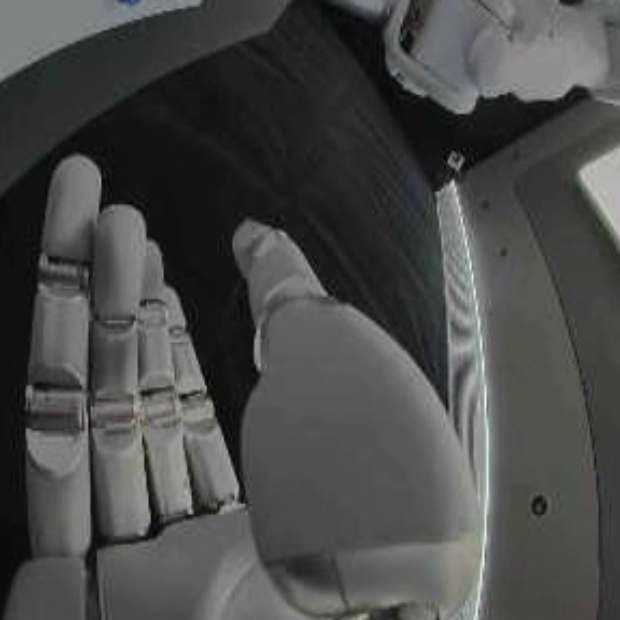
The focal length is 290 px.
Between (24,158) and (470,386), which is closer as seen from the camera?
(24,158)

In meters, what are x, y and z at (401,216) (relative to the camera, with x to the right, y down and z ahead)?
(0.546, -0.439, 1.710)

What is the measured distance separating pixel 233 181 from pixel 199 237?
200 mm

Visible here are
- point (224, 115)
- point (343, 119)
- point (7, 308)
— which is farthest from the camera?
point (343, 119)

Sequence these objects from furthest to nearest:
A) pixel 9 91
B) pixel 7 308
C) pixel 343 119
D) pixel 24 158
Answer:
1. pixel 343 119
2. pixel 7 308
3. pixel 24 158
4. pixel 9 91

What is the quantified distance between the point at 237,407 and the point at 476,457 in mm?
1618

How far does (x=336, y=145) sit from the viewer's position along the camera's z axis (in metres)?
1.316

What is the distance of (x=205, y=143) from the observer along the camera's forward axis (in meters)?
0.717

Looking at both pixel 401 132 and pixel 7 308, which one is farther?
pixel 401 132

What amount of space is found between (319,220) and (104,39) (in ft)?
2.817

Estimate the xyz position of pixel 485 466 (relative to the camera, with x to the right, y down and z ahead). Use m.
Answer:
(1.089, 0.706, 1.553)

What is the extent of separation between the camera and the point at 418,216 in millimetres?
2006

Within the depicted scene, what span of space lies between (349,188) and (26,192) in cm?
117.1

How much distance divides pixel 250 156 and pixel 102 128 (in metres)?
0.436

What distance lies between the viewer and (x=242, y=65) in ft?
3.150

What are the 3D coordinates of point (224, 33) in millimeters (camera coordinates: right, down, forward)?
(-132, -412, 446)

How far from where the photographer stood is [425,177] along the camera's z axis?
103.05 inches

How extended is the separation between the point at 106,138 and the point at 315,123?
0.920m

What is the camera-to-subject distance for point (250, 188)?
80.0 cm

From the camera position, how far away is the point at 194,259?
1.977 ft

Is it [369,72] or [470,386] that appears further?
[369,72]

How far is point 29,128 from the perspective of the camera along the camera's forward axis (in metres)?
0.165

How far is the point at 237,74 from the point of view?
36.33 inches
